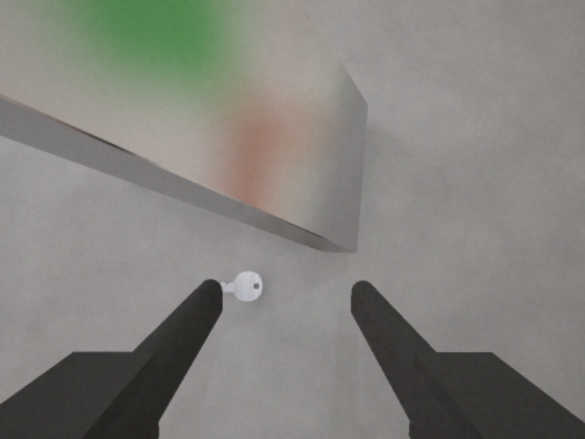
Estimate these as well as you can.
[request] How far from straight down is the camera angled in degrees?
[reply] 15
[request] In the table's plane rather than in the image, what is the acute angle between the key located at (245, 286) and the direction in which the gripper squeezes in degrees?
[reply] 1
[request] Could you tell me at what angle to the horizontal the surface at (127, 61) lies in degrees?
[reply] 46
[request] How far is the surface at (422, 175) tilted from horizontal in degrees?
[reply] 0
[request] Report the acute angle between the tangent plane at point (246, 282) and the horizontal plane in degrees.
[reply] 0
